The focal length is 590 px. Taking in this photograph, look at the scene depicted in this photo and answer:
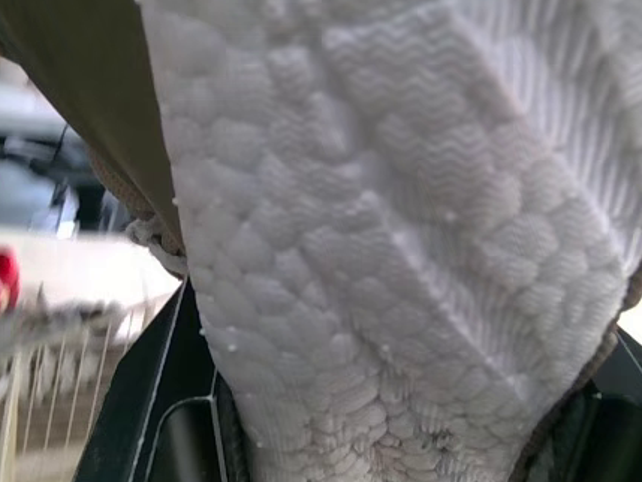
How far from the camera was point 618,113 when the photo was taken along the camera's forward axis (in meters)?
0.065

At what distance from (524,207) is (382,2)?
1.07 inches

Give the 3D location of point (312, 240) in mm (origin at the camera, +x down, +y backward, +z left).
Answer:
(0, -62, 1)

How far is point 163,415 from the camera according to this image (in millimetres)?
61

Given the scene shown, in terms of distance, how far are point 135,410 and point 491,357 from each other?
38 millimetres

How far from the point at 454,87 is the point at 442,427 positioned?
38 mm

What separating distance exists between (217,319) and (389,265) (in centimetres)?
1.9

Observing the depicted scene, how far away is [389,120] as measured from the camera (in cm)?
6.3

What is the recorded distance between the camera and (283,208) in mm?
64

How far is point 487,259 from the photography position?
63 millimetres

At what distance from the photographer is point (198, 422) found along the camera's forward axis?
0.205 feet

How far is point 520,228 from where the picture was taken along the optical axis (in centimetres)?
6.5

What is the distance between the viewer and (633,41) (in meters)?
0.062

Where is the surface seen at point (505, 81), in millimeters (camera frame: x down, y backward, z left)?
(-17, -61, -19)

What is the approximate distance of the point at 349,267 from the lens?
6.1 centimetres

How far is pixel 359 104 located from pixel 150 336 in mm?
37

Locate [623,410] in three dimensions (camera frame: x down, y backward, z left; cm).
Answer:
(1.8, -6.3, -3.3)

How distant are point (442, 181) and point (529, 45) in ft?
0.055
